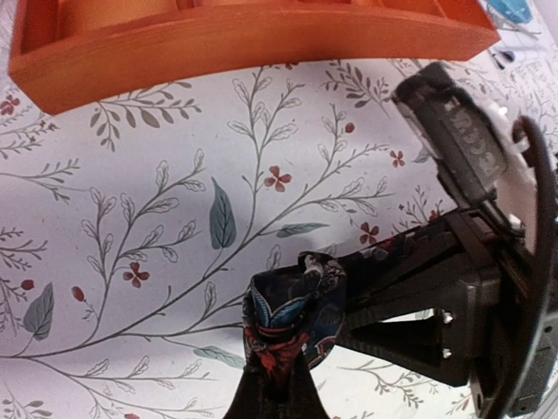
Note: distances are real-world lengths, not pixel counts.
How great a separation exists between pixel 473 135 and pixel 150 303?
154mm

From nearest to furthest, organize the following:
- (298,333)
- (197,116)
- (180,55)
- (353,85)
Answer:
1. (298,333)
2. (180,55)
3. (197,116)
4. (353,85)

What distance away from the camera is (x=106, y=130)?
0.135 meters

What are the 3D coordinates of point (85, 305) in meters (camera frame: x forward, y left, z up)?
(0.121, 0.094, -0.049)

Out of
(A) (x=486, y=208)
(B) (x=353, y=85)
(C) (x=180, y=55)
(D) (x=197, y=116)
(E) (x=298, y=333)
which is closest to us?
(E) (x=298, y=333)

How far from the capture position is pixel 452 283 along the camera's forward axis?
9.8cm

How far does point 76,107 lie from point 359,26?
16.2 centimetres

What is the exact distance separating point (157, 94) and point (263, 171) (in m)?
0.072

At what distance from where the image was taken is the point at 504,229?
103 millimetres

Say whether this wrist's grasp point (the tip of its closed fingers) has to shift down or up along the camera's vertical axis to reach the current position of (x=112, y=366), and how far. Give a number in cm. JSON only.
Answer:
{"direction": "down", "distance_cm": 2.9}

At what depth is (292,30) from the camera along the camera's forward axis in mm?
133

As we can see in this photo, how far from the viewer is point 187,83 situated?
0.490 feet

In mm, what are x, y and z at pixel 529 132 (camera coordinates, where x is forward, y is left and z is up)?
(72, -85, 24)

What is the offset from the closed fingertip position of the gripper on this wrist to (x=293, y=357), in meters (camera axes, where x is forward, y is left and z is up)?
(-0.019, -0.004, 0.010)

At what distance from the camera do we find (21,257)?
0.113m

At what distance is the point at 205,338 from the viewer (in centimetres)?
13.5

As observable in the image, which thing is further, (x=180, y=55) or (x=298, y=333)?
(x=180, y=55)

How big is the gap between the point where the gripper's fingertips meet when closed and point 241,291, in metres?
0.053

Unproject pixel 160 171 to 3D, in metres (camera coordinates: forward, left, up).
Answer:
(0.140, 0.057, 0.017)

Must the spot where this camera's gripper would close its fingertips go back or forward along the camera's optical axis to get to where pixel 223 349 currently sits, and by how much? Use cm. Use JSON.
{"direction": "forward", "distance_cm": 4.3}

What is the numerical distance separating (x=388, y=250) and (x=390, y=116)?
9.1 centimetres

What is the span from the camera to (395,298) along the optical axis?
0.117 m

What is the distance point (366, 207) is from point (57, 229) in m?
0.170

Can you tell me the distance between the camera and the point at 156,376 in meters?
0.125

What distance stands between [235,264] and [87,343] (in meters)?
0.089

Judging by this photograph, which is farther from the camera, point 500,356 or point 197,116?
point 197,116
